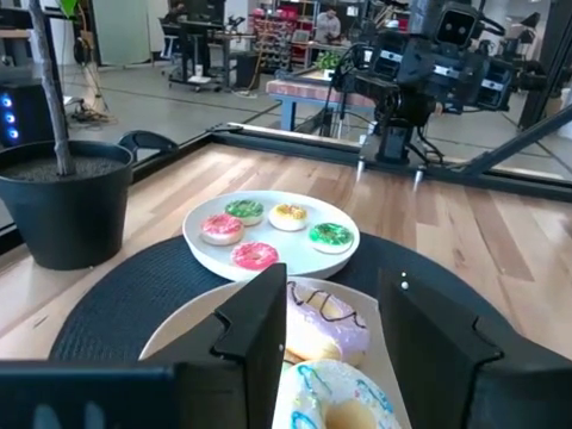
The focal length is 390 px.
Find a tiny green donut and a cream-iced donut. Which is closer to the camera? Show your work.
Tiny green donut: pixel (330, 234), depth ≈ 43.8 cm
Cream-iced donut: pixel (330, 397), depth ≈ 19.7 cm
Depths: 19.7 < 43.8
Closer: cream-iced donut
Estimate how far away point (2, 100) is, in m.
2.90
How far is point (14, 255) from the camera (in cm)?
37.9
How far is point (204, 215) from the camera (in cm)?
45.8
